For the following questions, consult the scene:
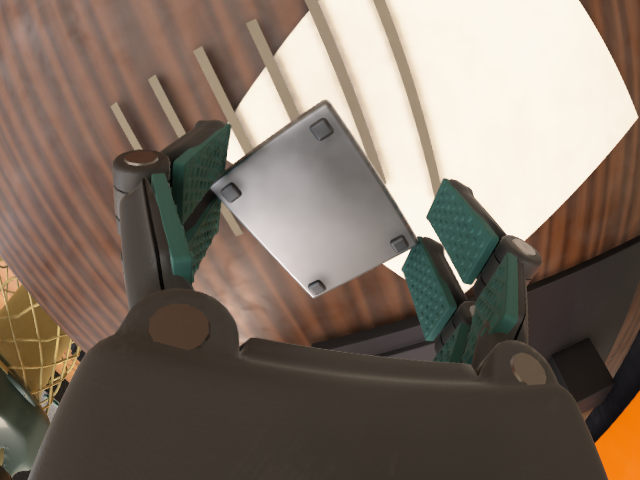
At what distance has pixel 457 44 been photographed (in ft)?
0.66

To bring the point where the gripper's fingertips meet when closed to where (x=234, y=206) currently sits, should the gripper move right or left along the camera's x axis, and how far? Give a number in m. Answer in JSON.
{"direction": "left", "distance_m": 0.037}

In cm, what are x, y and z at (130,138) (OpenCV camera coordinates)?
(-16.3, -8.7, 24.0)

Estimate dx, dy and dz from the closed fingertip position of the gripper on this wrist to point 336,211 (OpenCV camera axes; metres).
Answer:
(0.004, -0.001, 0.002)

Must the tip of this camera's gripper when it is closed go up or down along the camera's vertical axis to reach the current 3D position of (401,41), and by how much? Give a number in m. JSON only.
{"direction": "up", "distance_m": 0.136}

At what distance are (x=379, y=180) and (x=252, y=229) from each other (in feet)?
0.18

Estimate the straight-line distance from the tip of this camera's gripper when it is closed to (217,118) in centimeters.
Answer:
16.7

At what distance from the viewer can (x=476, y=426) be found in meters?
0.03

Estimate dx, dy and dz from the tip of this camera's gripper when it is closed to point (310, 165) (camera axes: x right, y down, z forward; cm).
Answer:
(-0.6, -1.8, -0.9)

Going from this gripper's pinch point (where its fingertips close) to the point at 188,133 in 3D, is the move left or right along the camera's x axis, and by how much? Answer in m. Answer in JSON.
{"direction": "left", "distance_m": 0.047}

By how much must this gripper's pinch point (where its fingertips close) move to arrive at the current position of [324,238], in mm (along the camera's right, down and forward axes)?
(-1, 9, 9)

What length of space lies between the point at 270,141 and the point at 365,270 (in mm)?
71

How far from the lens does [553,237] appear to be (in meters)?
0.30

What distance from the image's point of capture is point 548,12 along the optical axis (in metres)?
0.18

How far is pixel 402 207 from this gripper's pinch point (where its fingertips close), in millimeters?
170

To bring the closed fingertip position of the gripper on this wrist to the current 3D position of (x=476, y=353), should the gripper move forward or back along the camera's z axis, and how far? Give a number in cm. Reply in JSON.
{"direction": "back", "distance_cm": 6.6}

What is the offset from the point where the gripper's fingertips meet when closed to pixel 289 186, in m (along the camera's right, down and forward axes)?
(-0.014, -0.011, -0.004)

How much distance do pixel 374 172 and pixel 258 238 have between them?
0.182ft

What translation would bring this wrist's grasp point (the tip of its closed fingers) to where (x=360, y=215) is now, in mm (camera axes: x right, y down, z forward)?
(14, 0, 3)

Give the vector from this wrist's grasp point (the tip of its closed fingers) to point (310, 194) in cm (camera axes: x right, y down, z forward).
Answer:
(-0.6, -0.8, -0.2)
